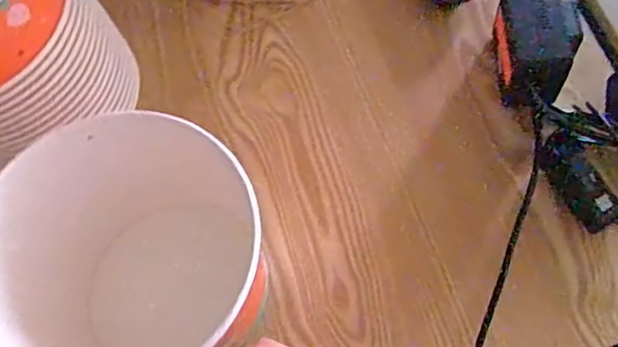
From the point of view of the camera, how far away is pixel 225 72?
21.27 inches

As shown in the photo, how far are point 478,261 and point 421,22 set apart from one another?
227 millimetres

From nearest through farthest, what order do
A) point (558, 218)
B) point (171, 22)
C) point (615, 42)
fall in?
1. point (558, 218)
2. point (615, 42)
3. point (171, 22)

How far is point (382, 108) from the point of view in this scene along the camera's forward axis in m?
0.519

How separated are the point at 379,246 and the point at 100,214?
20.0 centimetres

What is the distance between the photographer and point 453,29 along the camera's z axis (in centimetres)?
53.4

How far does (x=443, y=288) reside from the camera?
0.450m

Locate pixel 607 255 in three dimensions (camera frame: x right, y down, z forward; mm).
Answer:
(230, 64, 441)

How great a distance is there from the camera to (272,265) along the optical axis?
1.555 ft

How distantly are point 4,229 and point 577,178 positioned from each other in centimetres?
39.2

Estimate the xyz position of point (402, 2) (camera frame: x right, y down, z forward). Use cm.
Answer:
(8.7, -15.9, 54.9)

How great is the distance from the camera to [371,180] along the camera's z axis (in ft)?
1.627

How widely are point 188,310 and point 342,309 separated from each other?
0.363ft

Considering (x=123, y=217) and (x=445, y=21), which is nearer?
(x=123, y=217)

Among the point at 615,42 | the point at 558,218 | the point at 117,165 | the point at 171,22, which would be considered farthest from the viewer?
the point at 171,22

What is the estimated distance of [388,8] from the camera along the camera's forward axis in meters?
0.549

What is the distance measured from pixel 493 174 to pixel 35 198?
0.322 m

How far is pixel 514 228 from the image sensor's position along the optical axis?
1.449 feet

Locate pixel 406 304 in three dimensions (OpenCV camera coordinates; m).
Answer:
(0.074, 0.098, 0.453)

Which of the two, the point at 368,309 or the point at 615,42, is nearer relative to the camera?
the point at 368,309

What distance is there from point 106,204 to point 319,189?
0.163m

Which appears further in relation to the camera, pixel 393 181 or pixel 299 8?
pixel 299 8

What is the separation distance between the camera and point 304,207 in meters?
0.490
